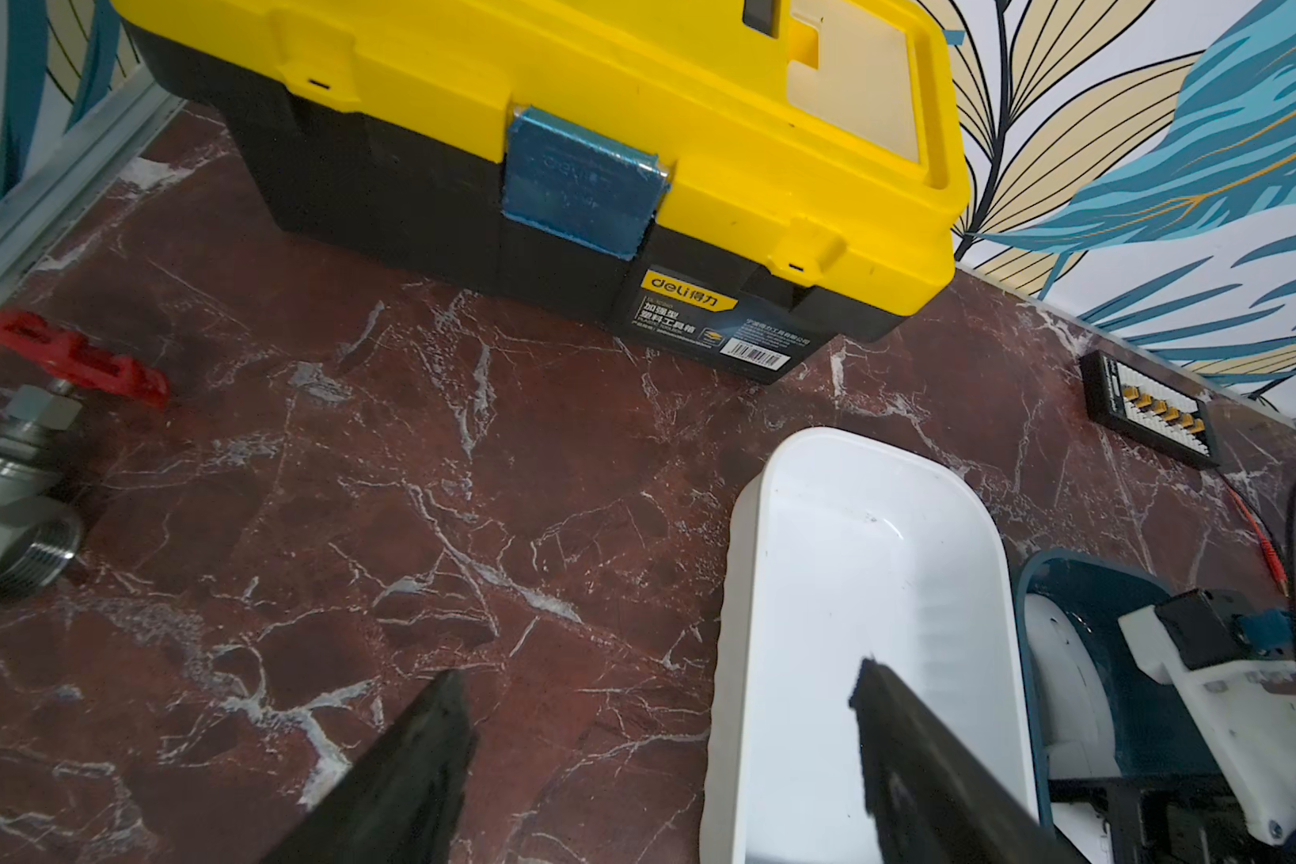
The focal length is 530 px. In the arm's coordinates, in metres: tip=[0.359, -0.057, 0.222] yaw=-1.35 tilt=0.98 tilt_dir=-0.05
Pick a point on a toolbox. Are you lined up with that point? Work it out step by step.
Toolbox: pixel (628, 119)
Spot straight below the gripper: (509, 676)
Error right in the image ≈ 0.003 m
Error up in the image ≈ 0.184 m
Image right, in the arm's axes = (cos(yaw), sin(yaw)) = (cos(-1.35), sin(-1.35)) = (0.219, -0.976)
Image up, in the arm's axes = (-sin(yaw), cos(yaw)) = (0.976, 0.219)
Move = error right × image right + error up × image up = 0.003 × (0.219, -0.976) + 0.184 × (0.976, 0.219) = (0.180, 0.037) m
Target = tip + move = (0.359, -0.057) + (0.180, 0.037) = (0.539, -0.020) m
Distance to move = √(0.180² + 0.037²) = 0.184 m
Lined up (within 0.02 m)? 0.184 ≥ 0.02, so no
